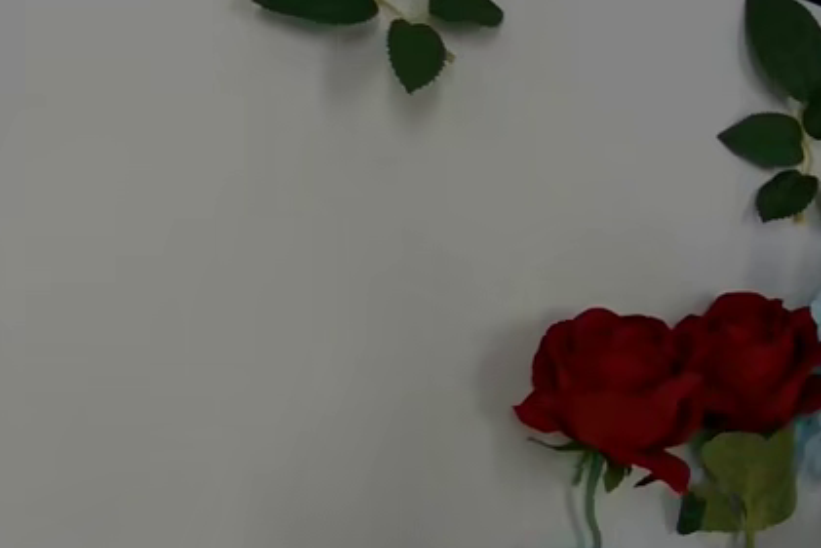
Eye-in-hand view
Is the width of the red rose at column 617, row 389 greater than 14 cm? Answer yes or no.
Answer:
no
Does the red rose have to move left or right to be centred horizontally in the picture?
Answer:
left
